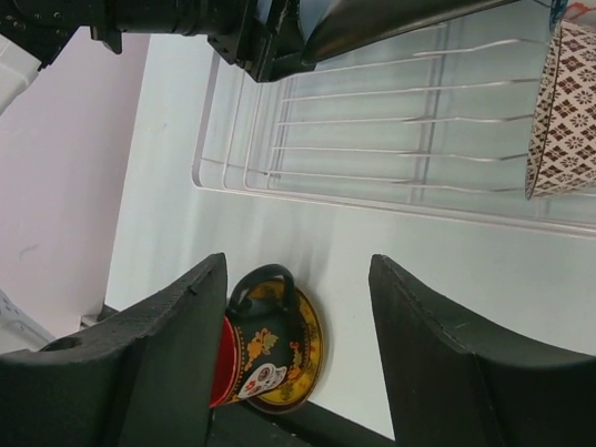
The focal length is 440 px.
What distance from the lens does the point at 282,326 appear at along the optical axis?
1.498 ft

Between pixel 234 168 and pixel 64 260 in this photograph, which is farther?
pixel 64 260

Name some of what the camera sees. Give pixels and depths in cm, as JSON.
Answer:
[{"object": "brown-and-white patterned bowl", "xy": [586, 111], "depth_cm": 24.6}, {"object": "yellow saucer", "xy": [312, 346], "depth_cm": 46.8}]

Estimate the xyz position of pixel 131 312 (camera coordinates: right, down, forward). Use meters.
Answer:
(-0.036, 0.019, 0.096)

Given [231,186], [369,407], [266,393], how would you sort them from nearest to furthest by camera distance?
1. [369,407]
2. [266,393]
3. [231,186]

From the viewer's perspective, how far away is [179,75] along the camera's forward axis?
720 mm

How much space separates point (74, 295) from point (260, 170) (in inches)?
19.51

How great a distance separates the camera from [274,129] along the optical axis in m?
0.558

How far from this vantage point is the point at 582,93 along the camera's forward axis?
0.245 metres

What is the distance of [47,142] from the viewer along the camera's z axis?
2.465 feet

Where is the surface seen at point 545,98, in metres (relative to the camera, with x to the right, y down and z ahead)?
(0.199, -0.101, 0.342)

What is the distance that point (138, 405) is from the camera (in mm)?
72

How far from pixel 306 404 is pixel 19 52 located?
415 mm

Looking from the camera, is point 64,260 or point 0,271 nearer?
point 0,271

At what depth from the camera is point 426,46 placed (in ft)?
1.413

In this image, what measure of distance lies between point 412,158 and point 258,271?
0.188m

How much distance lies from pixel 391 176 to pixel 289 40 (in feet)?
0.543

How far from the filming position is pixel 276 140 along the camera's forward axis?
1.813 ft
